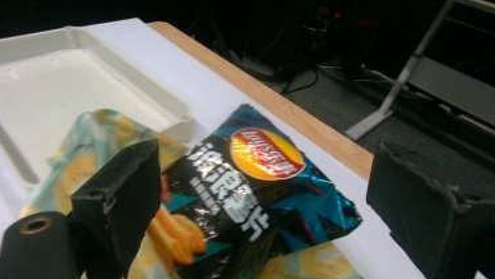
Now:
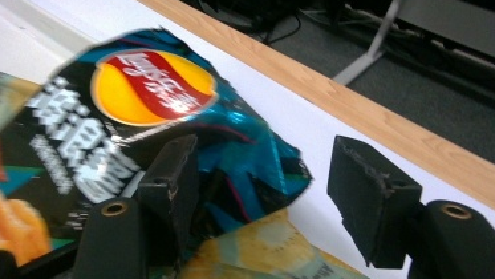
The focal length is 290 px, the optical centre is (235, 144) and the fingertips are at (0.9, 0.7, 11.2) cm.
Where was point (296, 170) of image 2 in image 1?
[352, 215]
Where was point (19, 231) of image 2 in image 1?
[183, 234]
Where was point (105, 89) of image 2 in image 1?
[239, 154]
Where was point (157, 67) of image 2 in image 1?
[265, 141]
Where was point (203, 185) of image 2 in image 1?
[284, 218]
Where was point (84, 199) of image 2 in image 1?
[229, 220]
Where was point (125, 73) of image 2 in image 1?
[249, 145]
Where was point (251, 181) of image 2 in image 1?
[319, 218]
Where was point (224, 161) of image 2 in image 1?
[301, 204]
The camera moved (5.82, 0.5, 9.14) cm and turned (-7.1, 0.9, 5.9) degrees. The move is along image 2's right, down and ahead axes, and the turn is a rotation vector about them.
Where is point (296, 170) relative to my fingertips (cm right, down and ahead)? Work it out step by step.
Same point in image 1: (352, 215)
Lens distortion: small
Without the rotation = (352, 215) rotated by (7.1, -0.9, -5.9) degrees = (349, 166)
Disparity in x = 349 - 296 = 53 px
Pixels from centre = 349 - 235 = 114 px
Depth = (focal length × move right - pixels from centre × move ahead) / disparity = (290 × 5.82 - 114 × 9.14) / 53 = (1687.8 - 1041.96) / 53 = 645.84 / 53 = 12.2 cm
Right of the camera = (x - centre x) × depth / focal length = (296 - 235) × 12.2 / 290 = 2.6 cm
Down from the camera = (y - centre y) × depth / focal length = (170 - 144) × 12.2 / 290 = 1.1 cm
From the fingertips = (right, down, depth) - fingertips = (2.6, 1.1, 12.2) - (0.9, 0.7, 11.2) = (1.7, 0.4, 1.0) cm
Would the fingertips close on that exact spot? maybe
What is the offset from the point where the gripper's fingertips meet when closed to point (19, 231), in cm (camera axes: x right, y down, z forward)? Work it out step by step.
Same point in image 1: (183, 234)
Lens distortion: small
Without the rotation = (183, 234) rotated by (7.1, -0.9, -5.9) degrees = (187, 201)
Disparity in x = 187 - 19 = 168 px
Pixels from centre = 187 - 235 = -48 px
Depth = (focal length × move right - pixels from centre × move ahead) / disparity = (290 × 5.82 - (-48) × 9.14) / 168 = (1687.8 - (-438.72)) / 168 = 2126.52 / 168 = 12.7 cm
Right of the camera ≈ -9.6 cm
Down from the camera ≈ 3.9 cm
From the fingertips = (right, down, depth) - fingertips = (-9.6, 3.9, 12.7) - (0.9, 0.7, 11.2) = (-10.5, 3.2, 1.5) cm
Would the fingertips close on that exact spot? no
